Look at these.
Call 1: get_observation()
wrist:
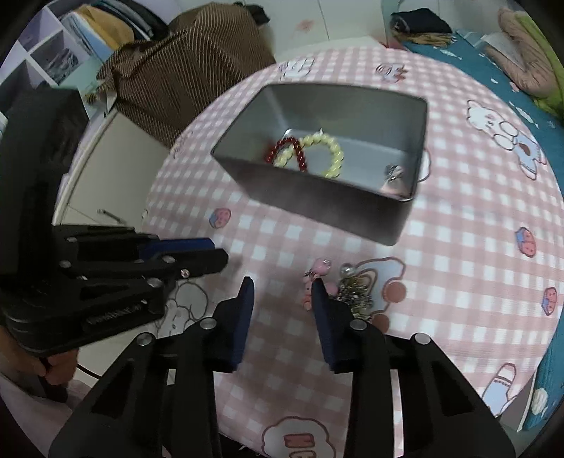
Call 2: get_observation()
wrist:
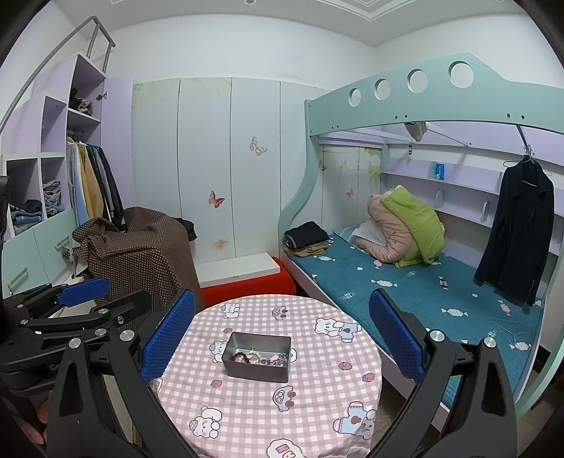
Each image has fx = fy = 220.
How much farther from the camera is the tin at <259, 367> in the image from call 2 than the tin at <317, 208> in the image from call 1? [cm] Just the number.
23.0
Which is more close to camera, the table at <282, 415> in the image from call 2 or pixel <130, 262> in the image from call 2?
table at <282, 415> in the image from call 2
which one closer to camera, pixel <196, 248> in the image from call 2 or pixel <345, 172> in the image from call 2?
pixel <196, 248> in the image from call 2
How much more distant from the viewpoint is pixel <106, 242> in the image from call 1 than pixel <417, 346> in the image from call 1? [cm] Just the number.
4.7
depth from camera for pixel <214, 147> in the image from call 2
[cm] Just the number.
145.8
